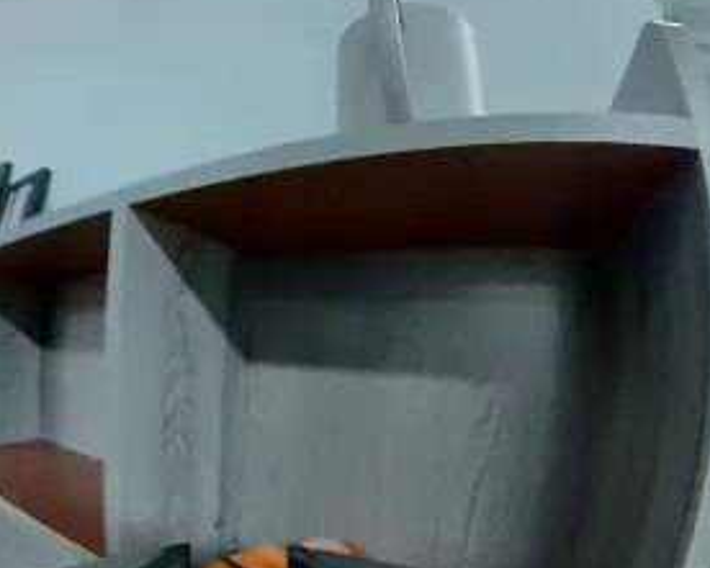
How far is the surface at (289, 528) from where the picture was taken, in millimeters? 255 millimeters
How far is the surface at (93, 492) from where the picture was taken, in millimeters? 239 millimeters
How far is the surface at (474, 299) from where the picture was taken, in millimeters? 255 millimeters
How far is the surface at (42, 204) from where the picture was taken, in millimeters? 414 millimeters
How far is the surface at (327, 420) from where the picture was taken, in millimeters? 266 millimeters
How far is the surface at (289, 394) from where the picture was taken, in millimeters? 277 millimeters
